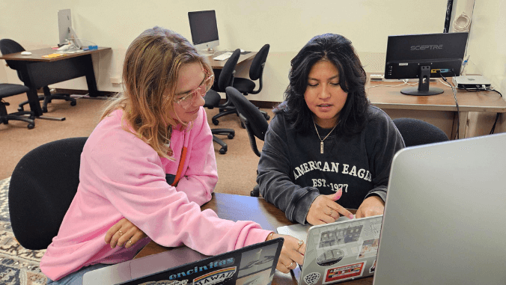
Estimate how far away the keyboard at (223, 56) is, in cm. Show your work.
Edges: (214, 60), (232, 52)
Actual size: about 22.6 cm
Apparent size = sqrt((232 - 214)^2 + (60 - 52)^2) = 20 px
Focal length: about 360 px
Depth = focal length * actual size / apparent size = 360 * 22.6 / 20 = 406.8 cm
